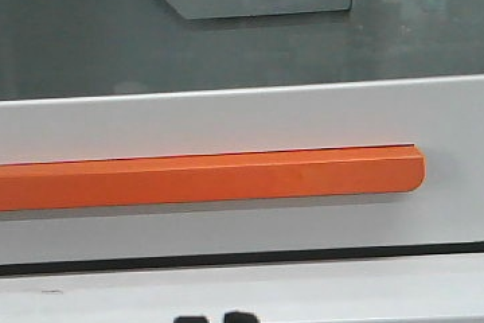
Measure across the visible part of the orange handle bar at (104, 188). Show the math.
True span ≈ 2.9 cm
Endpoints: (103, 160), (105, 206)
Apparent span = √((105 − 103)² + (206 − 160)²) = 46 px
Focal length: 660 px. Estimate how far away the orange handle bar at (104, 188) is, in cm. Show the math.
Depth = focal length × true span ÷ apparent span = 660 × 2.9 ÷ 46 = 41.6 cm
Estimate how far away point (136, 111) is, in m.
0.397
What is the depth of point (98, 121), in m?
0.398
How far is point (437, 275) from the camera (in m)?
0.408
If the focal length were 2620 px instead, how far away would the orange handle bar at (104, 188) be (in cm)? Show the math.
Depth = focal length × true span ÷ apparent span = 2620 × 2.9 ÷ 46 = 165.2 cm
